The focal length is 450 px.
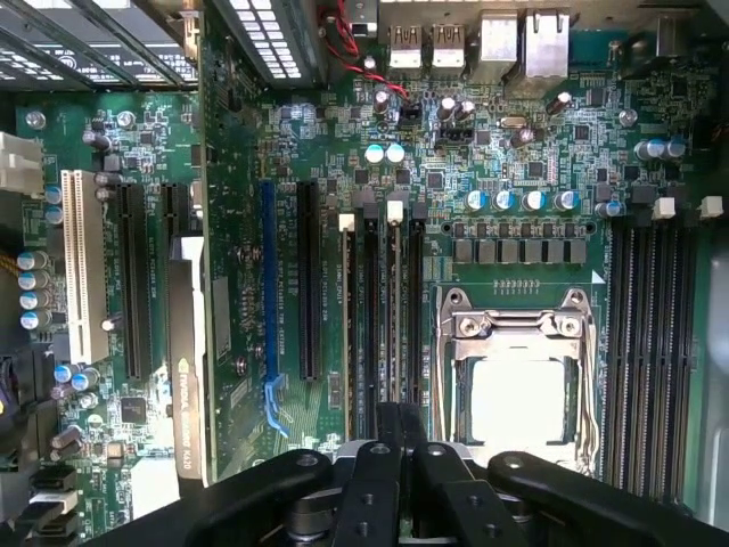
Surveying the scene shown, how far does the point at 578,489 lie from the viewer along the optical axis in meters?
0.09

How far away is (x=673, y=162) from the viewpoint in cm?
20.3

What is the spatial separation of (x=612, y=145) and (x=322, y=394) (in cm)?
17.7

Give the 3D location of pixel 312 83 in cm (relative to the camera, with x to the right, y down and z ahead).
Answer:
(-2.2, -8.6, 19.6)

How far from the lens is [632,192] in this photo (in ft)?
0.66

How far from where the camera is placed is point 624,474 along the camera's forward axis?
0.21 meters

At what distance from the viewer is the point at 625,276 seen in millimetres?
205

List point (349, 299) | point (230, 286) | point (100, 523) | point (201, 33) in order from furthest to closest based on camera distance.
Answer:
point (100, 523) > point (349, 299) > point (230, 286) > point (201, 33)

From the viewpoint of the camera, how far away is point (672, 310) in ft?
0.68

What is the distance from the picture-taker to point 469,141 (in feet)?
0.65

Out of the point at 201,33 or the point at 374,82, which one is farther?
the point at 374,82

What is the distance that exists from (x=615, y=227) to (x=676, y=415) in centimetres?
9.4

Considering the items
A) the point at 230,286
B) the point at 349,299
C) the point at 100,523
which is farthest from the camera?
the point at 100,523

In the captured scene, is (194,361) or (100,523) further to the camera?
(100,523)

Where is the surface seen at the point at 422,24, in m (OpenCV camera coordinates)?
(0.024, -0.103, 0.180)

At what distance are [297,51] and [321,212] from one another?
2.69 inches

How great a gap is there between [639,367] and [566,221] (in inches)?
3.02

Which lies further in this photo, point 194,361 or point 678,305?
point 678,305

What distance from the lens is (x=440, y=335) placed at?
20.7cm

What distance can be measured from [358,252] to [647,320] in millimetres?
138

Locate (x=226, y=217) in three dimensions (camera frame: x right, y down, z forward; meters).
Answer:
(-0.047, -0.021, 0.152)

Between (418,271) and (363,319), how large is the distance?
0.109ft

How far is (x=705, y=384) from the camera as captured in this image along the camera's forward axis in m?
0.21
